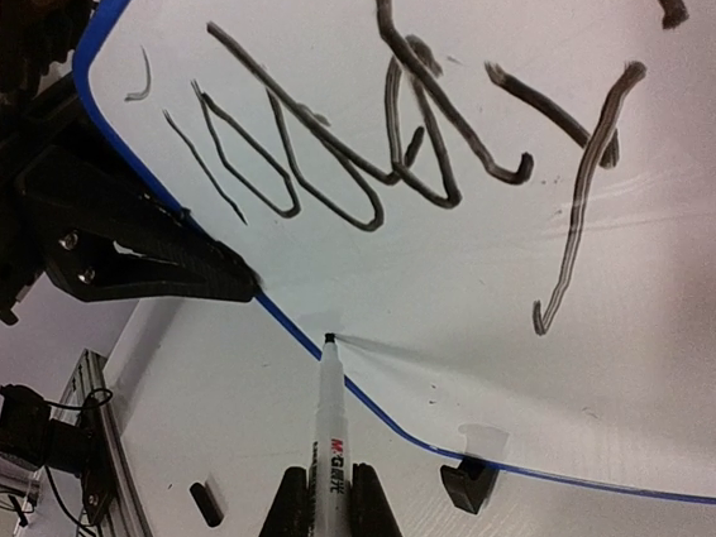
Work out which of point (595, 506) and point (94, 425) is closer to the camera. Point (595, 506).
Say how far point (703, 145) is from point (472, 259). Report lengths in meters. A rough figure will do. 0.05 m.
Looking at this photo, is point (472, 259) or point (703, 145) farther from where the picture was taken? Point (472, 259).
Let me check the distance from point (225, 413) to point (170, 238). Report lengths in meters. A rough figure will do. 0.27 m.
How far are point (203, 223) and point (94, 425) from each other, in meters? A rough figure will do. 0.51 m.
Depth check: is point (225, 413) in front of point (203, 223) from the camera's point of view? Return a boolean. False
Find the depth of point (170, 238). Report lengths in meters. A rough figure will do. 0.12 m.
